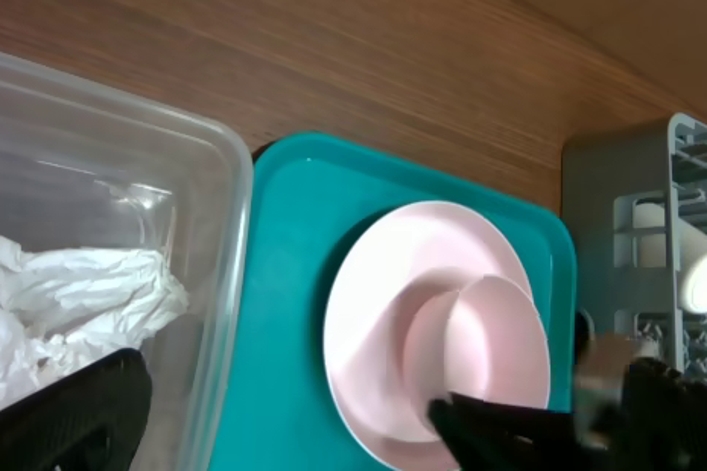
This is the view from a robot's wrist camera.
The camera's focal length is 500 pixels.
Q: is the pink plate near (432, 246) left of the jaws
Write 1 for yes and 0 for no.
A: 0
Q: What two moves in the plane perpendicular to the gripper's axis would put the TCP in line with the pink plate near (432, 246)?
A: 3.4 cm right, 12.4 cm down
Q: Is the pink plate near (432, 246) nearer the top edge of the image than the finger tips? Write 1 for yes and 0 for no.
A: 1
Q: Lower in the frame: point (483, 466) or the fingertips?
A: point (483, 466)
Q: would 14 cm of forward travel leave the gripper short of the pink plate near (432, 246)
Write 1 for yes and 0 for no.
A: 1
